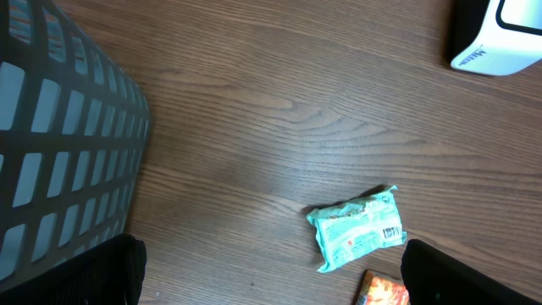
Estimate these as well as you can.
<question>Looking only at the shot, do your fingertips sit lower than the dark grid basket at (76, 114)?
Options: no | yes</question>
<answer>yes</answer>
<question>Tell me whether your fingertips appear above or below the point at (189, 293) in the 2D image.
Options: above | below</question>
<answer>above</answer>
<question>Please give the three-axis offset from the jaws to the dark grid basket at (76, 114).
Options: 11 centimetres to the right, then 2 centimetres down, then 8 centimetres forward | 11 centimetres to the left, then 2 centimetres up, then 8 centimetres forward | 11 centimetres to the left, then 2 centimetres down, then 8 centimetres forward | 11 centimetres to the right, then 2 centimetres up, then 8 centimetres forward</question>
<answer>11 centimetres to the left, then 2 centimetres up, then 8 centimetres forward</answer>
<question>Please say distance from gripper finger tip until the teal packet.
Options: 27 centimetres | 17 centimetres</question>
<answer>27 centimetres</answer>
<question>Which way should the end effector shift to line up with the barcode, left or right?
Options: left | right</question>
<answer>right</answer>
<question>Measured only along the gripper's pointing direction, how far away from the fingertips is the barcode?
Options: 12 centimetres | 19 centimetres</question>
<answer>19 centimetres</answer>
